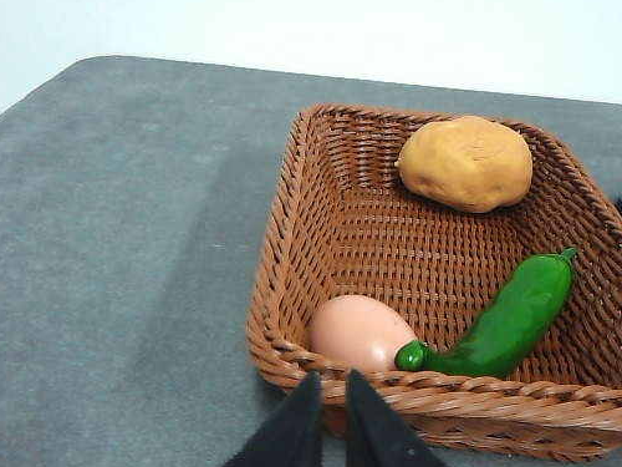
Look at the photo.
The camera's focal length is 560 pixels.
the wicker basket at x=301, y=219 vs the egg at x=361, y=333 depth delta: 6.5 centimeters.
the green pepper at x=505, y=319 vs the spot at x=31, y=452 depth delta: 4.0 centimeters.
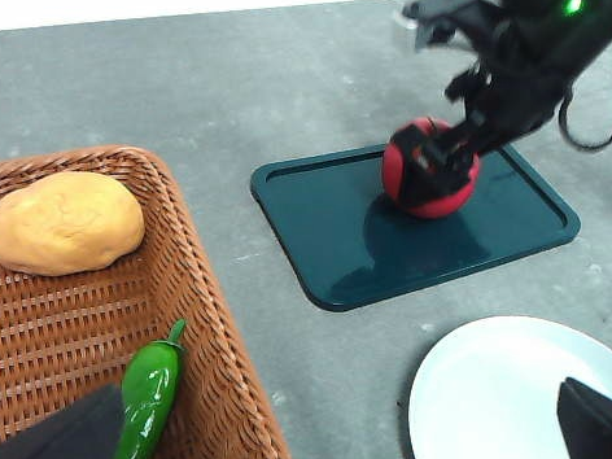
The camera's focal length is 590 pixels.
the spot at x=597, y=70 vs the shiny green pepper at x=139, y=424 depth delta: 43.6 centimeters.
